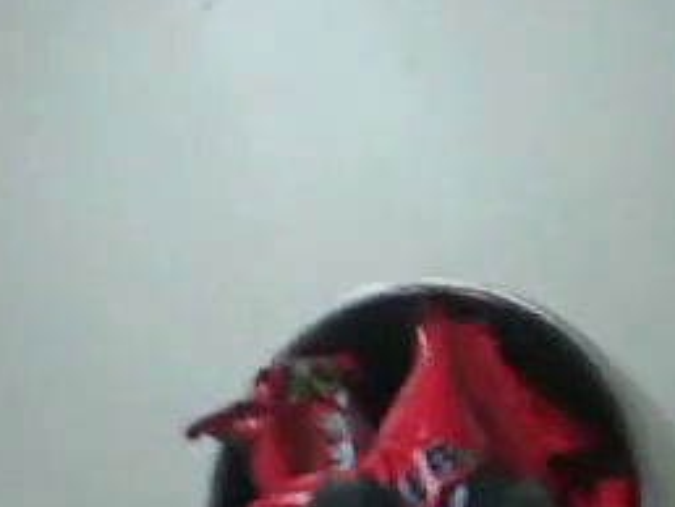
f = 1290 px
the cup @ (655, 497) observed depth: 16 centimetres
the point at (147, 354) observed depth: 29 centimetres
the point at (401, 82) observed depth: 29 centimetres
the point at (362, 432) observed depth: 18 centimetres
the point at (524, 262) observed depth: 27 centimetres
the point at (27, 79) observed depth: 33 centimetres
